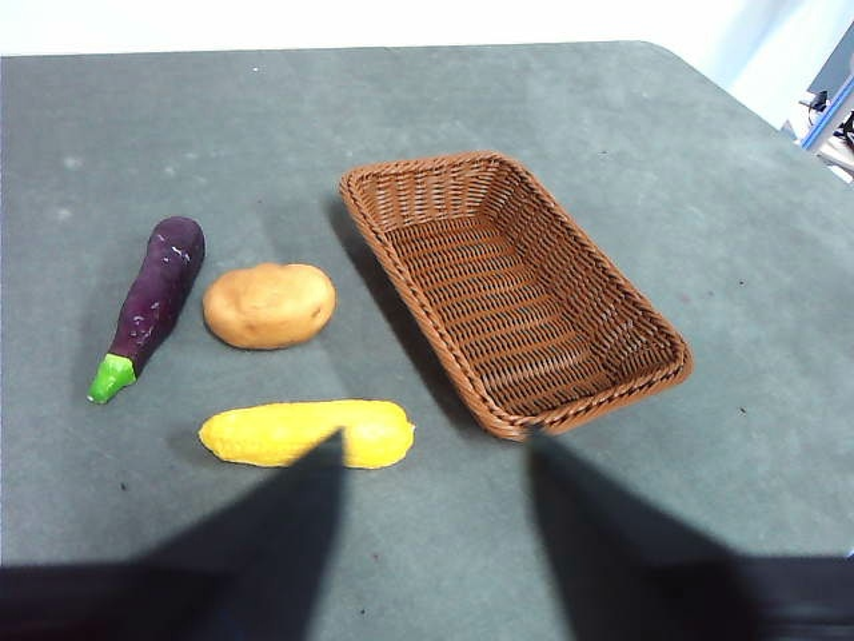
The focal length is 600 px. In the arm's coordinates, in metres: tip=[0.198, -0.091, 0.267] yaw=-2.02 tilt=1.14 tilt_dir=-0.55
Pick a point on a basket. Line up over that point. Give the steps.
Basket: pixel (547, 341)
Spot straight below the gripper: below the image
Gap right in the image: about 0.149 m
Gap up in the image: about 0.276 m
Image right, in the arm's axes = (cos(yaw), sin(yaw)) = (cos(-2.02), sin(-2.02)) = (-0.434, -0.901)
Image up, in the arm's axes = (-sin(yaw), cos(yaw)) = (0.901, -0.434)
Move = gap right * image right + gap up * image up = 0.149 * (-0.434, -0.901) + 0.276 * (0.901, -0.434) = (0.184, -0.254) m
Goal = tip + move = (0.198, -0.091) + (0.184, -0.254) = (0.382, -0.345) m
Distance to move = sqrt(0.184^2 + (-0.254)^2) = 0.314 m
Lined up already (within 0.02 m)? 0.314 >= 0.02, so no
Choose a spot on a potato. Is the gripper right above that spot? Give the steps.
Potato: pixel (268, 306)
Spot straight below the gripper: below the image
Gap right in the image: about -0.077 m
Gap up in the image: about 0.231 m
Image right, in the arm's axes = (cos(yaw), sin(yaw)) = (cos(-2.02), sin(-2.02)) = (-0.434, -0.901)
Image up, in the arm's axes = (-sin(yaw), cos(yaw)) = (0.901, -0.434)
Move = gap right * image right + gap up * image up = -0.077 * (-0.434, -0.901) + 0.231 * (0.901, -0.434) = (0.242, -0.031) m
Goal = tip + move = (0.198, -0.091) + (0.242, -0.031) = (0.440, -0.122) m
Distance to move = sqrt(0.242^2 + (-0.031)^2) = 0.244 m
Lined up (within 0.02 m)? 0.244 >= 0.02, so no
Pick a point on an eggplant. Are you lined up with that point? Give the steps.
Eggplant: pixel (170, 267)
Spot straight below the gripper: below the image
Gap right in the image: about -0.154 m
Gap up in the image: about 0.268 m
Image right, in the arm's axes = (cos(yaw), sin(yaw)) = (cos(-2.02), sin(-2.02)) = (-0.434, -0.901)
Image up, in the arm's axes = (-sin(yaw), cos(yaw)) = (0.901, -0.434)
Move = gap right * image right + gap up * image up = -0.154 * (-0.434, -0.901) + 0.268 * (0.901, -0.434) = (0.308, 0.022) m
Goal = tip + move = (0.198, -0.091) + (0.308, 0.022) = (0.506, -0.069) m
Distance to move = sqrt(0.308^2 + 0.022^2) = 0.309 m
Lined up (within 0.02 m)? 0.309 >= 0.02, so no
